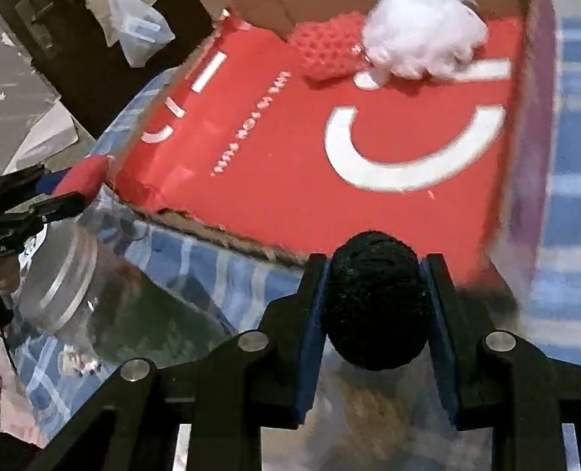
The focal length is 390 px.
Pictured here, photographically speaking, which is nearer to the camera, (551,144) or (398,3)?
(551,144)

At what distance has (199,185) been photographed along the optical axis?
0.367m

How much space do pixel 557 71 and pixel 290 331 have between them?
26.5cm

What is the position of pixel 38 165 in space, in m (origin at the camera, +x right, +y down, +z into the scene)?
(-0.265, -0.056, 0.344)

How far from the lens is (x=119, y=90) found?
1.348 metres

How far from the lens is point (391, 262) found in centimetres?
11.1

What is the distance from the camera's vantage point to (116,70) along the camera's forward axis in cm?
131.8

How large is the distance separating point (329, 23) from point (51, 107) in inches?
48.04

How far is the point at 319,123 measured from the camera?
31.7 cm

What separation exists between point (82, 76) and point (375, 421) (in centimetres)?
147.5

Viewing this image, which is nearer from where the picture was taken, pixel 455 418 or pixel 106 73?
pixel 455 418

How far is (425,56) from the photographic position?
9.75 inches

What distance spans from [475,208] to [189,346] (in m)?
0.176

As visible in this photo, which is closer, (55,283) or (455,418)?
(455,418)

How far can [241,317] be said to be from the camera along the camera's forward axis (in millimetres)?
259

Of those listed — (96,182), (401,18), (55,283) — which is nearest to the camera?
(55,283)

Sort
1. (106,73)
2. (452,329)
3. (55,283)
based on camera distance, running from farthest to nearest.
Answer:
1. (106,73)
2. (55,283)
3. (452,329)

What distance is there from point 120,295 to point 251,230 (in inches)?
5.10

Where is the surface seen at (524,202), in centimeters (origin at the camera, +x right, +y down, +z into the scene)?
(9.3, -1.1, 13.8)

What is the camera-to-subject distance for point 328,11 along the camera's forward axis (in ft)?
1.206

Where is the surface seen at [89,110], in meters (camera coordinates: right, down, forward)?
(-0.763, -0.414, 1.277)

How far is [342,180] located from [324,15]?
0.725 feet

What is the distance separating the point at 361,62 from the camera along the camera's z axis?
319 millimetres
